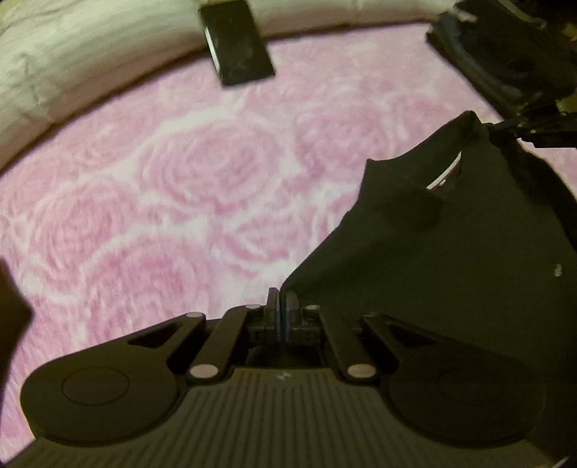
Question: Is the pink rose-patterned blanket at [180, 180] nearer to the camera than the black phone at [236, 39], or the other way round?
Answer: It looks like the pink rose-patterned blanket is nearer.

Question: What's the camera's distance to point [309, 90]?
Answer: Point [309, 90] sits about 29.5 cm away.

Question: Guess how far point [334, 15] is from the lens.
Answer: It's about 36.9 cm away.

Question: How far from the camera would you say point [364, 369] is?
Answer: 6.1 cm.

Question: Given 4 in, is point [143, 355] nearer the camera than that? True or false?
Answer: true

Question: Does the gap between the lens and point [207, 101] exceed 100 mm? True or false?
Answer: true

